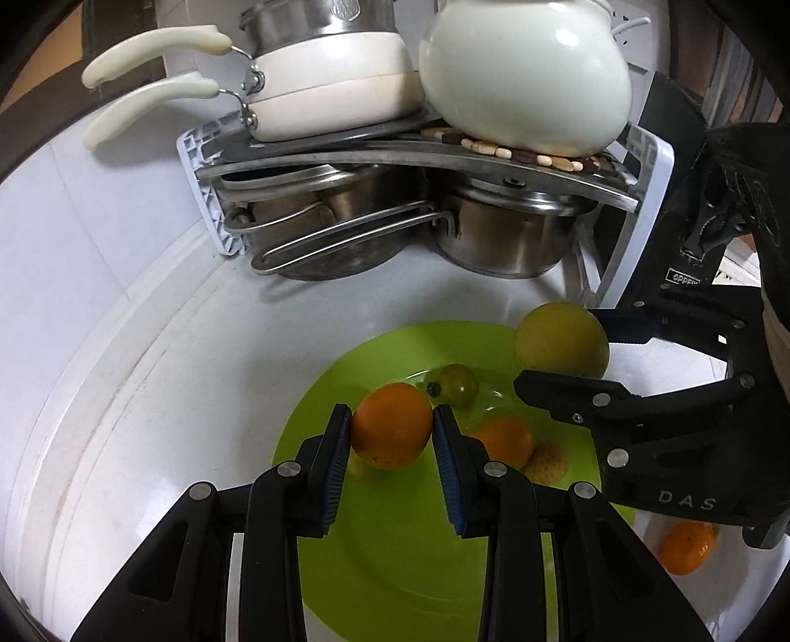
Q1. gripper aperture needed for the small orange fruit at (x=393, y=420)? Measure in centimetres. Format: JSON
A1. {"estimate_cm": 2.8}

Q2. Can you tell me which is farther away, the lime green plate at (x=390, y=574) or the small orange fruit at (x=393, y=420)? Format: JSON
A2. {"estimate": "lime green plate"}

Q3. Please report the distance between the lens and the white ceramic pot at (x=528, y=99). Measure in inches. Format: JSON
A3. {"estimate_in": 4.6}

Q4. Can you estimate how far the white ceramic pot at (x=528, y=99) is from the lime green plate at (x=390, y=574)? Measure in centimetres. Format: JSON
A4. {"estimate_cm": 26.7}

